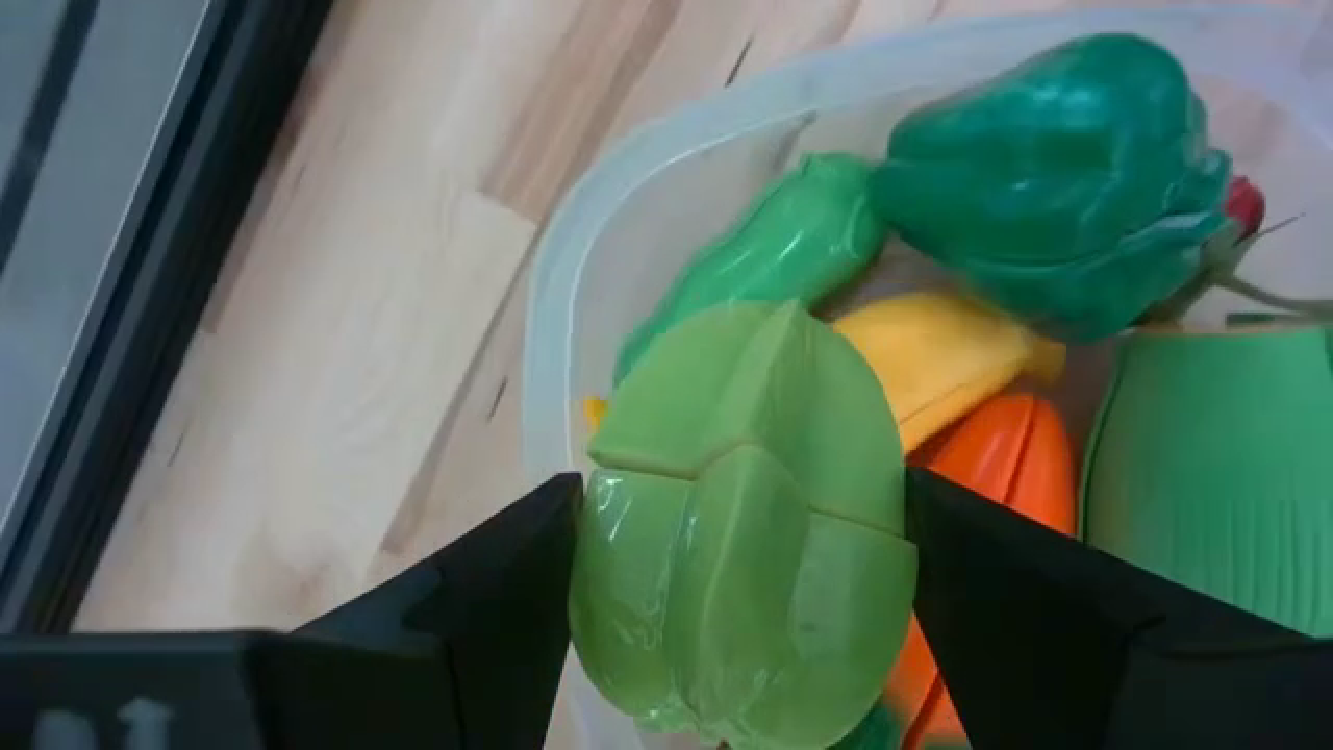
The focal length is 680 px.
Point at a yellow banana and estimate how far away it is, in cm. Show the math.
Location: (946, 351)
Edge pixels: (927, 292), (980, 403)
Size in pixels = √((980 - 927)² + (403 - 292)²) = 123 px
Actual size ≈ 2.4 cm
Distance = focal length · actual size / size in pixels = 680 · 2.4 / 123 = 13.3 cm
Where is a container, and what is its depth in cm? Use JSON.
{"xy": [659, 196], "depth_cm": 14.7}
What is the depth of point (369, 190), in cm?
20.8
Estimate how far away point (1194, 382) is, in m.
0.12
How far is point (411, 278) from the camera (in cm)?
20.5
